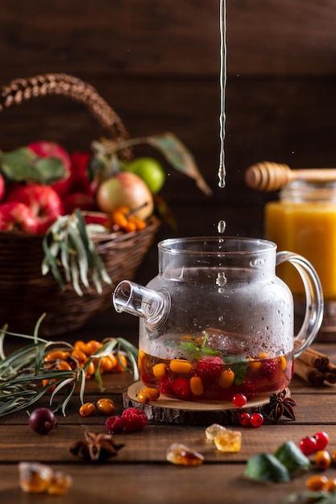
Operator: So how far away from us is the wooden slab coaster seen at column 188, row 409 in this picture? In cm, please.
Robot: Approximately 87.6 cm
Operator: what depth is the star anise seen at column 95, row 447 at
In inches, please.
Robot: Approximately 32.0 in
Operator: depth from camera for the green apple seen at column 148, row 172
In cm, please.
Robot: Approximately 127.8 cm
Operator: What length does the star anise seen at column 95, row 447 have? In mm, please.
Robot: Approximately 38 mm
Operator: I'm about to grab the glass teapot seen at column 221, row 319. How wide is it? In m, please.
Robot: Approximately 0.163 m
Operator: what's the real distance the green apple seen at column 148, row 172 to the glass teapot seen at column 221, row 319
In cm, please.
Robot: Approximately 41.2 cm
